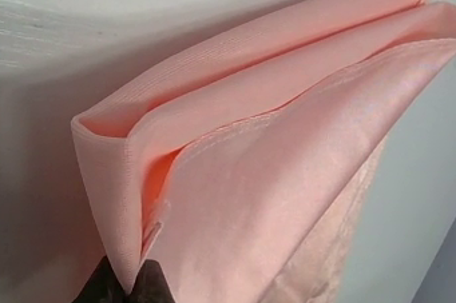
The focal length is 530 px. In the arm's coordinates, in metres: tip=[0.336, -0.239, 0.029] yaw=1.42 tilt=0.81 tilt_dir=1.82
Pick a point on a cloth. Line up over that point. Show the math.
Cloth: at (230, 162)
Where the gripper would land: (85, 235)
Error right in the image ≈ 0.060 m
Error up in the image ≈ 0.006 m
Image right, in the arm's axes = (cos(yaw), sin(yaw)) = (cos(1.42), sin(1.42)) = (0.150, 0.989)
Image up, in the arm's axes = (-sin(yaw), cos(yaw)) = (-0.989, 0.150)
Move = error right × image right + error up × image up = 0.060 × (0.150, 0.989) + 0.006 × (-0.989, 0.150) = (0.003, 0.060) m
Target = tip + move = (0.336, -0.239) + (0.003, 0.060) = (0.339, -0.179) m
Distance to move = √(0.003² + 0.060²) = 0.060 m
Lined up before moving (within 0.02 m)? 0.060 ≥ 0.02, so no
